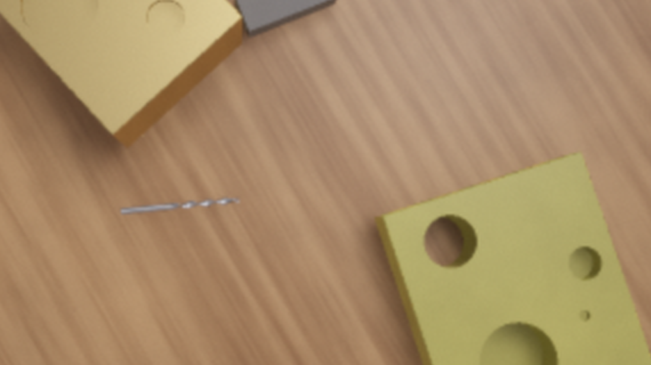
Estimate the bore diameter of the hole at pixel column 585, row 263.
17mm
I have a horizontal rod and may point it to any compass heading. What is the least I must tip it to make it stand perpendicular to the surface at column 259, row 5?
90°
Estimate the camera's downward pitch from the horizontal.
83°
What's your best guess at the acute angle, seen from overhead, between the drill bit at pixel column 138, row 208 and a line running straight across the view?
6°
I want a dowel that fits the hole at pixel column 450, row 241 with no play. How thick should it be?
27mm
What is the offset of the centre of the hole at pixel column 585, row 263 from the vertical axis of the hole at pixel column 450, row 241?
68mm
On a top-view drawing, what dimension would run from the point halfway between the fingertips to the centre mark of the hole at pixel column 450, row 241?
134mm
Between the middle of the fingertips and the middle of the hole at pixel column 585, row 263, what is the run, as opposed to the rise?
197mm
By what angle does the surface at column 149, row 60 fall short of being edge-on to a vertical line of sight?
90°
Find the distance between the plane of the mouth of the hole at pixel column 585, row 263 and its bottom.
12mm
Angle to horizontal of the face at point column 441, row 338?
0°
